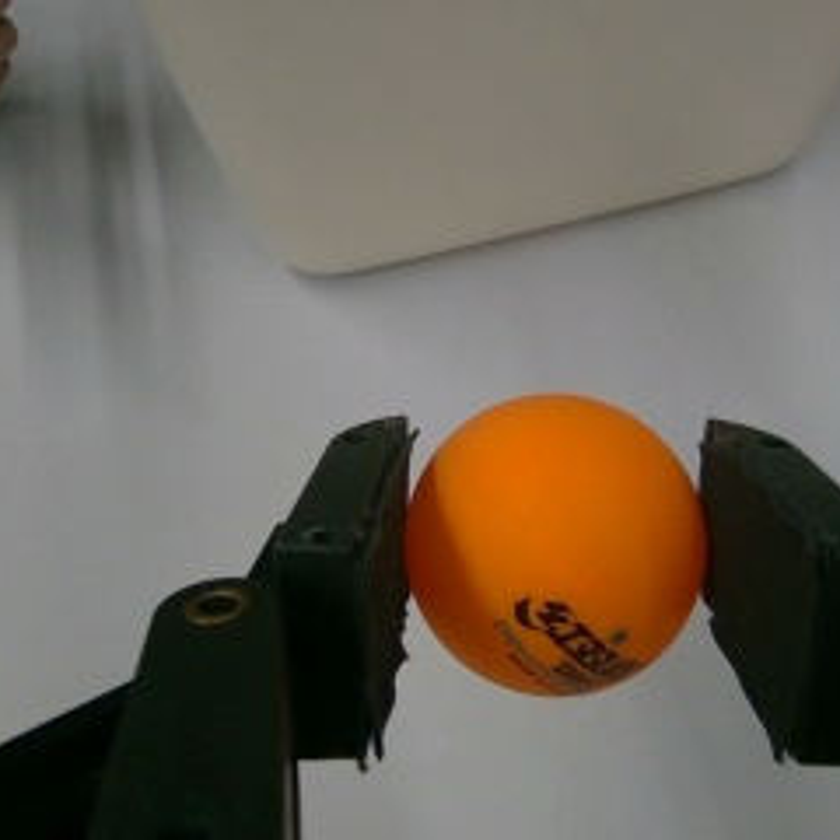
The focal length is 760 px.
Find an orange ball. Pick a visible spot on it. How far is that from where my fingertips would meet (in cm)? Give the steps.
Where the fingertips would meet: at (537, 478), depth ≈ 11.2 cm
Orange ball: at (554, 544), depth ≈ 8.2 cm
Ahead = object depth - fingertip depth = 8.2 - 11.2 = -3.0 cm
Right of the fingertips ≈ -0.1 cm
Down from the fingertips ≈ 0.5 cm
Distance = sqrt(ahead^2 + right^2 + down^2) = sqrt((-3.0)^2 + (-0.1)^2 + 0.5^2) = 3.0 cm
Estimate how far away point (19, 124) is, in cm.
36.0
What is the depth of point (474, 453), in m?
0.09
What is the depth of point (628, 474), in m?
0.09
